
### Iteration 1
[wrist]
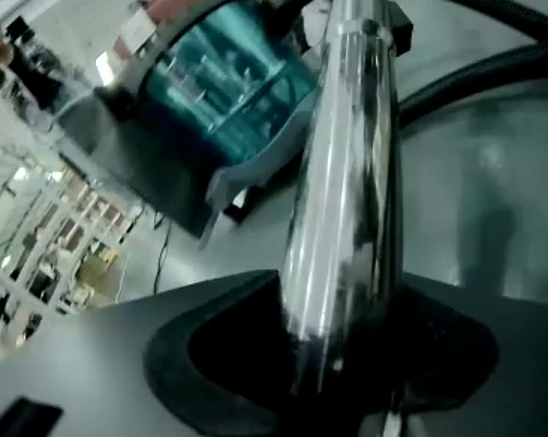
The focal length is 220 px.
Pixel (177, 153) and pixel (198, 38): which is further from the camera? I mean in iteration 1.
pixel (177, 153)

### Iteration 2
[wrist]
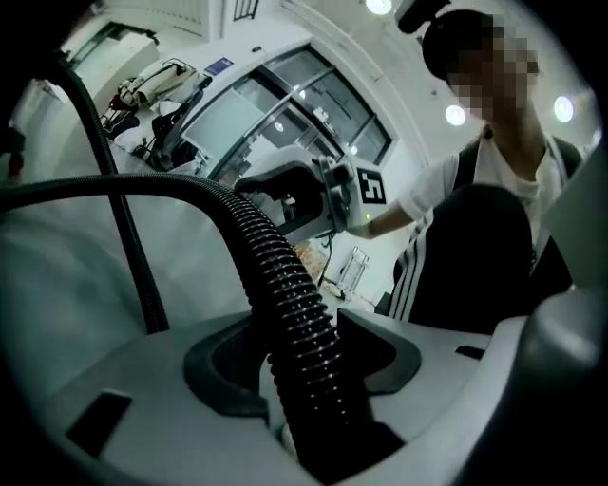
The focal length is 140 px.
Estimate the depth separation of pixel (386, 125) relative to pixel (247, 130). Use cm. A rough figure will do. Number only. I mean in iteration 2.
115
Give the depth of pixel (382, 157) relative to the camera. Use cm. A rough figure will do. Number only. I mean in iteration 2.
342

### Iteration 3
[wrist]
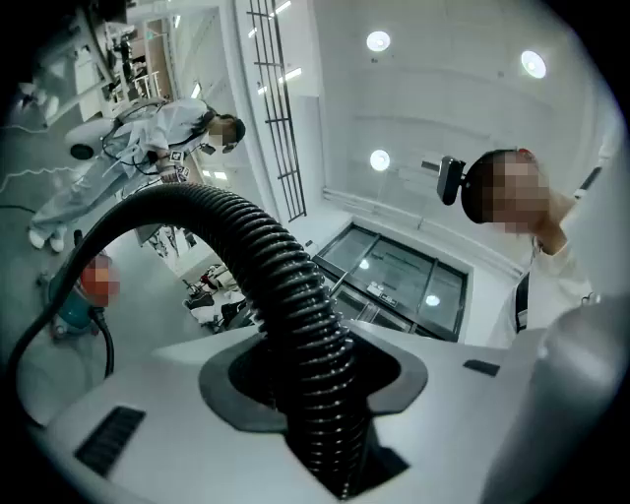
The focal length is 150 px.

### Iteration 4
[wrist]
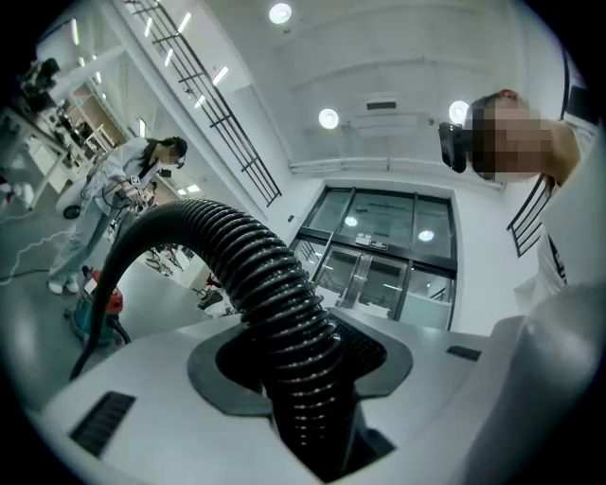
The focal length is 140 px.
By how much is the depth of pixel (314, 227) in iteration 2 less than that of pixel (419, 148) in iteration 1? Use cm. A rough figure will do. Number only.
6
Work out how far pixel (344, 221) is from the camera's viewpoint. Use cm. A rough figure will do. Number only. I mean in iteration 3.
420
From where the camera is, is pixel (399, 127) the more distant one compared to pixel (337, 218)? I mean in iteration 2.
Yes
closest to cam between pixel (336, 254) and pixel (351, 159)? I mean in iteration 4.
pixel (336, 254)
